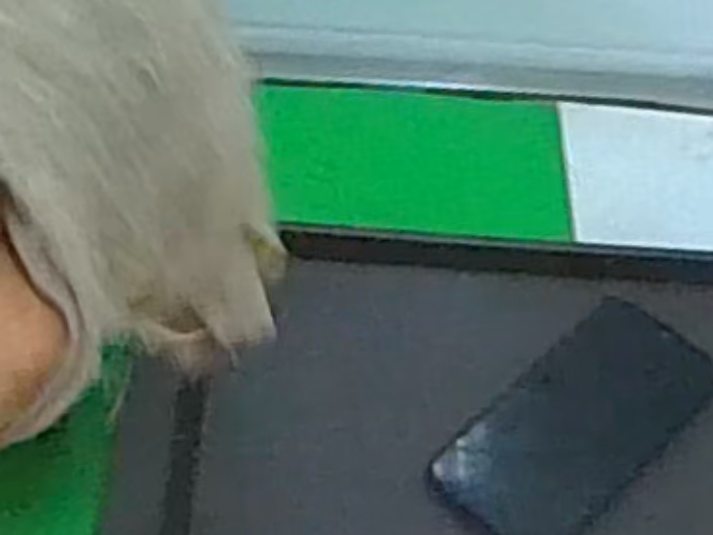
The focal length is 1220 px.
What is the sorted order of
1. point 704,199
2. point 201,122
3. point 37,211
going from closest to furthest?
point 37,211, point 201,122, point 704,199

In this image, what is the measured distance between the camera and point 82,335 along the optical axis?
348 millimetres

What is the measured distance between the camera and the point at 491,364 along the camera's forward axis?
2.084ft

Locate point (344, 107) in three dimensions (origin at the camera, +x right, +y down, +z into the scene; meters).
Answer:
(-0.007, -0.097, 0.743)

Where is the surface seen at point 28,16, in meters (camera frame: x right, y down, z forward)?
(-0.091, -0.070, 0.343)

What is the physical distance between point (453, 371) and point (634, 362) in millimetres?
103

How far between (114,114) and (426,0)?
52.0cm

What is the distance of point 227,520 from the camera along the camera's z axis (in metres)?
0.553

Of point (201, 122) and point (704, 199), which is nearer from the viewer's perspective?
point (201, 122)

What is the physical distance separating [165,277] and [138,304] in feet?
0.042

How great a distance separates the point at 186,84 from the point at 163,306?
7.9 centimetres

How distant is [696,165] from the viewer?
2.617 feet

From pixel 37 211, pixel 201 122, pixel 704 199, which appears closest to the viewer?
pixel 37 211

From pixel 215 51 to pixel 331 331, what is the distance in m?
0.258

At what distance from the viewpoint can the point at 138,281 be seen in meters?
0.407

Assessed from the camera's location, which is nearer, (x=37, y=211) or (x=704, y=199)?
(x=37, y=211)

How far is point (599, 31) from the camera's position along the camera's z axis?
0.854 metres

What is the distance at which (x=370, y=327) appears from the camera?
25.13 inches

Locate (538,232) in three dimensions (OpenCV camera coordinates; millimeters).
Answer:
(110, -21, 737)

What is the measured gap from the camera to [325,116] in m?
0.732

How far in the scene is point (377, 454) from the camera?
0.586 meters

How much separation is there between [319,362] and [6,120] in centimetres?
30.9
